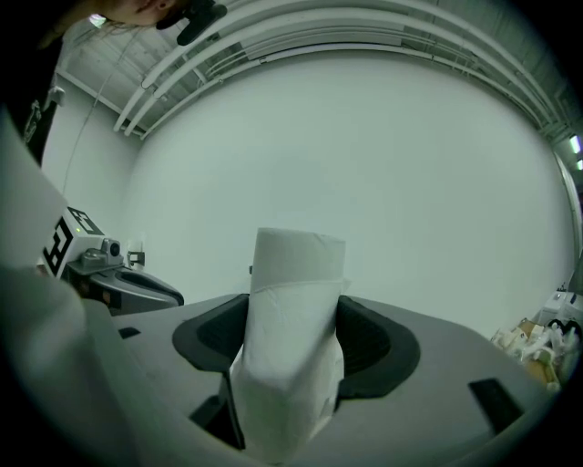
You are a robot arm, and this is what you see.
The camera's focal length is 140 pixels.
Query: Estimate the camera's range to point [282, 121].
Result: approx. 53.2 cm
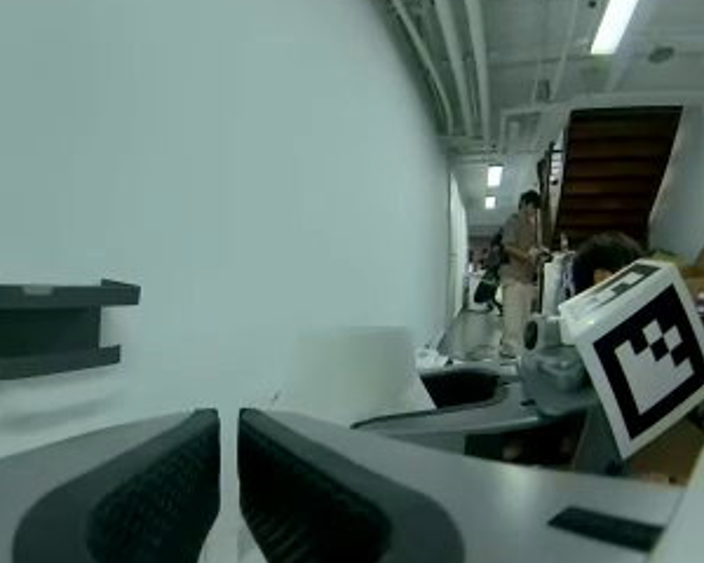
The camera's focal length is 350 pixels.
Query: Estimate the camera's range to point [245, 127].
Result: approx. 64.4 cm
